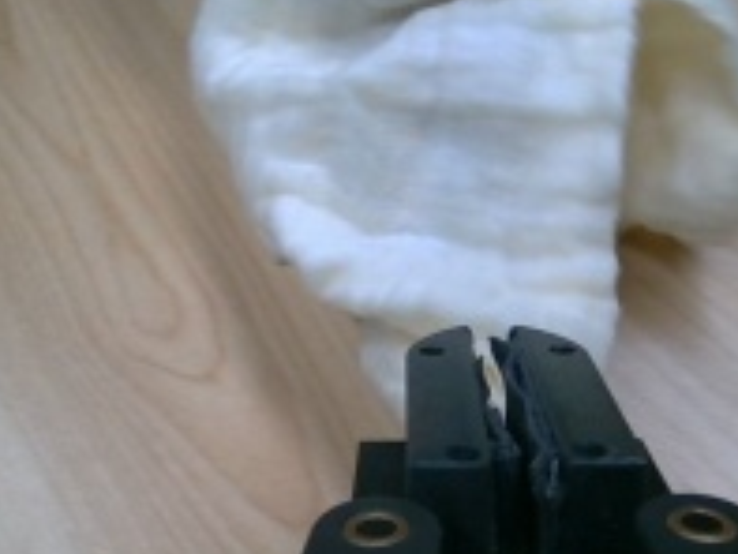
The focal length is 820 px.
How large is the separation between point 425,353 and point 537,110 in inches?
2.11

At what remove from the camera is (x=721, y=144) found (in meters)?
0.130

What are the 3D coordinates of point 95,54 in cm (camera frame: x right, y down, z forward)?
(-6.9, -5.6, 21.6)

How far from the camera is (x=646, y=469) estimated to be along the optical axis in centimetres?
7.2

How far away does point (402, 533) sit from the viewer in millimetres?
67

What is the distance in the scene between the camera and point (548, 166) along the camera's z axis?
0.131m

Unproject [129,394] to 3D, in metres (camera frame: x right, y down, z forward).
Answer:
(-0.046, 0.023, 0.160)

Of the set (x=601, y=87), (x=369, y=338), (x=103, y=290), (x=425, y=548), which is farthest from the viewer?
(x=103, y=290)

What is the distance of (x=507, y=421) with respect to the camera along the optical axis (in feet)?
0.294

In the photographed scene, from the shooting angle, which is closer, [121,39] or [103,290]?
[103,290]

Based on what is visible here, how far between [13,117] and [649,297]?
156 millimetres

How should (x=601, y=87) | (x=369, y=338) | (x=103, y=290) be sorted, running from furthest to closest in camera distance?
(x=103, y=290)
(x=369, y=338)
(x=601, y=87)

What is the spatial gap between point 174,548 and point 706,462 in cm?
9.5

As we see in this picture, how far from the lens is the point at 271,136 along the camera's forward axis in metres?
0.157

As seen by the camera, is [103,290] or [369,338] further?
[103,290]

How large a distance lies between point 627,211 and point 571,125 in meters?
0.037

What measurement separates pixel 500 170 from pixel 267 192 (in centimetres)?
4.6

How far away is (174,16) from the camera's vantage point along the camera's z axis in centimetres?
22.1

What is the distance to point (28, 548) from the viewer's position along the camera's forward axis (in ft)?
0.476

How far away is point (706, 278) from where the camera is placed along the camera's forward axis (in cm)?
16.0

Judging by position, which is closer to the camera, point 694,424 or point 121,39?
point 694,424

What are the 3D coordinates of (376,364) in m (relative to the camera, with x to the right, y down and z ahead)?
(0.002, 0.016, 0.151)
